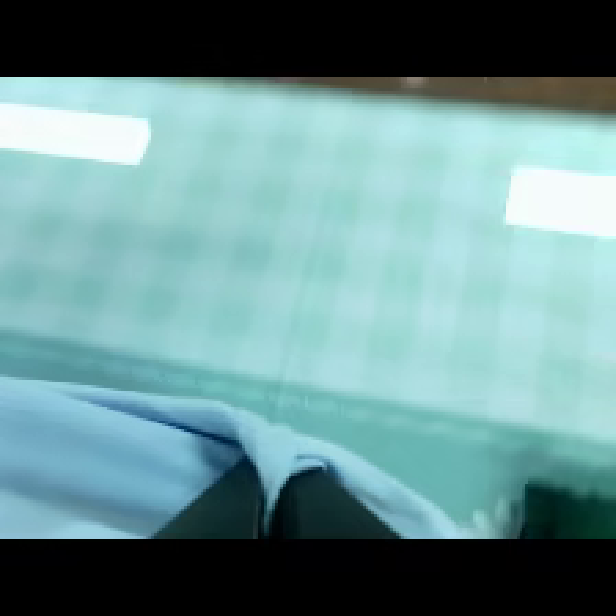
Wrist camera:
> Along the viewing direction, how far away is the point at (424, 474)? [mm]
Estimated at 557 mm.
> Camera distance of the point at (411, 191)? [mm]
Maybe 667 mm.
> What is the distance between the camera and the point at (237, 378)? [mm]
About 612 mm.
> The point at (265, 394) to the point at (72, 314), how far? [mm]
Around 221 mm.
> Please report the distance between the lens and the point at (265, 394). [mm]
603 mm, roughly.
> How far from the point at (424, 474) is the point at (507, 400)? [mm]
Straight line: 104 mm.
